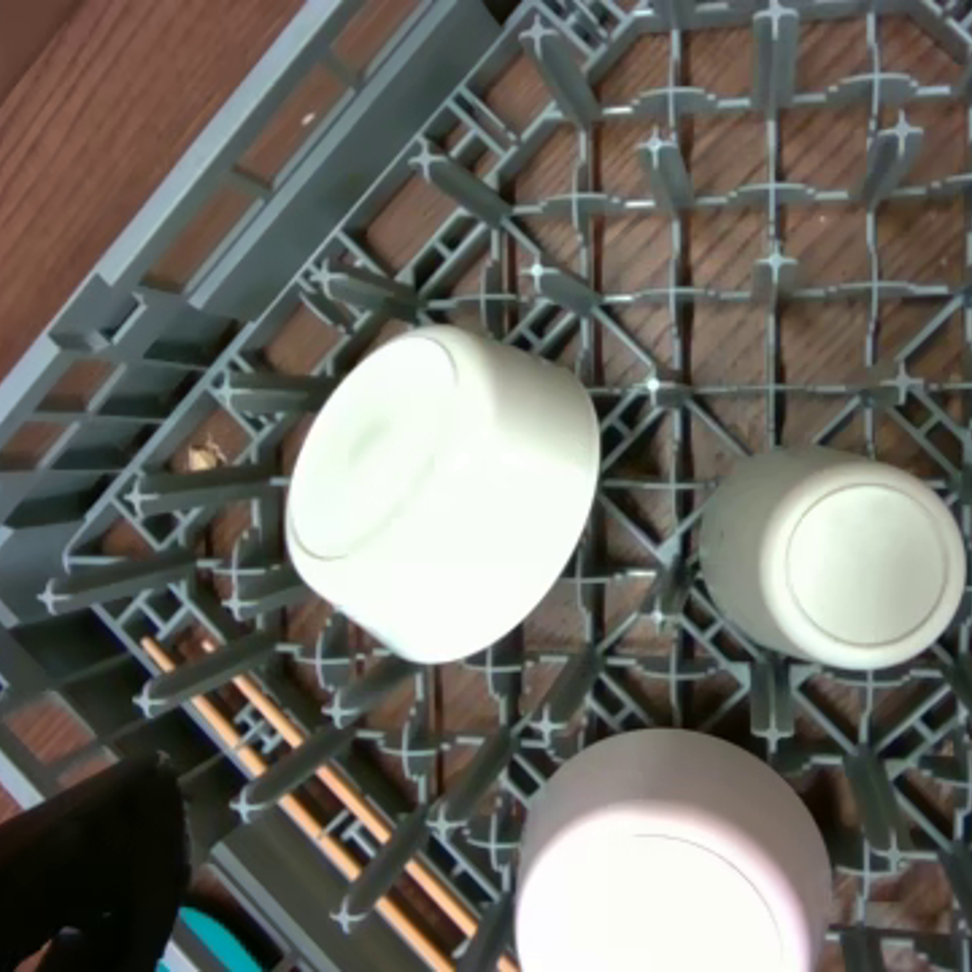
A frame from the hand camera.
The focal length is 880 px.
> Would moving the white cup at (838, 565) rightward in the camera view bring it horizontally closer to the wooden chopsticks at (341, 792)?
No.
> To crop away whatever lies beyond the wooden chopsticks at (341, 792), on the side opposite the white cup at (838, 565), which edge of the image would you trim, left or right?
Left.
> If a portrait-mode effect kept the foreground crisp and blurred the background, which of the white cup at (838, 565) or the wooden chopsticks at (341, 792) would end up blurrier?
The wooden chopsticks.
